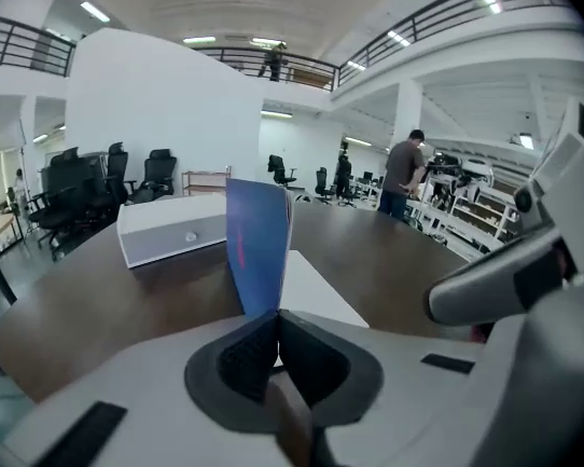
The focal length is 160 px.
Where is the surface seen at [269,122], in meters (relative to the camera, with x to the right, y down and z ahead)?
(-0.573, -3.199, 4.113)

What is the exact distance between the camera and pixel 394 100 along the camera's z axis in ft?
7.51

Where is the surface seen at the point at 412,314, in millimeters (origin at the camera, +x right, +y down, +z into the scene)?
(205, 135, 230)

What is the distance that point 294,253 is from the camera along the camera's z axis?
0.35 meters

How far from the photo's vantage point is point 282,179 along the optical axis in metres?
4.56

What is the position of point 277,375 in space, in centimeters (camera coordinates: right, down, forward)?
(-1.1, 14.3, 13.2)

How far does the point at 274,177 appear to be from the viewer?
14.960 ft

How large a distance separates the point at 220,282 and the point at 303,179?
5099 mm

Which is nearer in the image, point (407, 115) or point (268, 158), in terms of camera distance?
point (407, 115)

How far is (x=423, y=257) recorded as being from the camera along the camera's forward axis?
44.4 centimetres

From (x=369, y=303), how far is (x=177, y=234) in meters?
0.36

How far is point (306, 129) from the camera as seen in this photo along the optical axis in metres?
4.45

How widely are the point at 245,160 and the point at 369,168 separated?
472.6cm

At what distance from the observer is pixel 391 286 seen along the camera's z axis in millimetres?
295

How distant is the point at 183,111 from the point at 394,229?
2.92 metres

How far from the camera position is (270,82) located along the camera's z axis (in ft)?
9.68

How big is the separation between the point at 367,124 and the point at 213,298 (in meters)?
5.68

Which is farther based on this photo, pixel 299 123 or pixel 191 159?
pixel 299 123

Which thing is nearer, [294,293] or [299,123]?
[294,293]

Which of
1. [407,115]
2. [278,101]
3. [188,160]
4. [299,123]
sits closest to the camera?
[407,115]

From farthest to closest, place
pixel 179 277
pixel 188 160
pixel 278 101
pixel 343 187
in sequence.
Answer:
pixel 343 187
pixel 278 101
pixel 188 160
pixel 179 277

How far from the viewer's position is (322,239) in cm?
44.1

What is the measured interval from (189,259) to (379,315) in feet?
1.12
